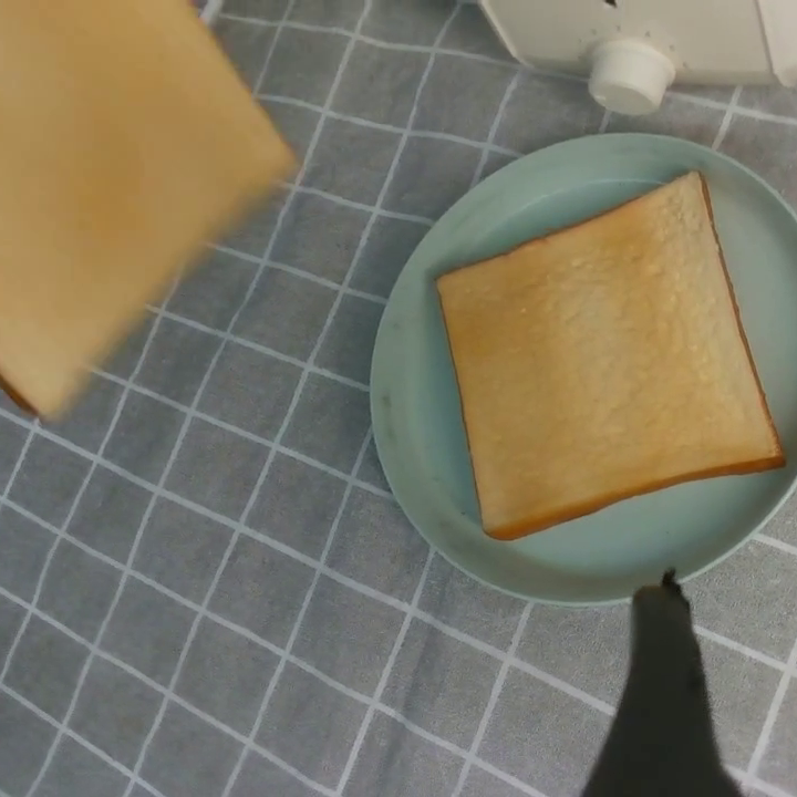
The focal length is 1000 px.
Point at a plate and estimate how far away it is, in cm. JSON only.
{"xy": [582, 562], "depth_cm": 38.5}
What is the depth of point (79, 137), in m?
0.29
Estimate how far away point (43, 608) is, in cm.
50.0
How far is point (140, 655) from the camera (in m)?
0.47
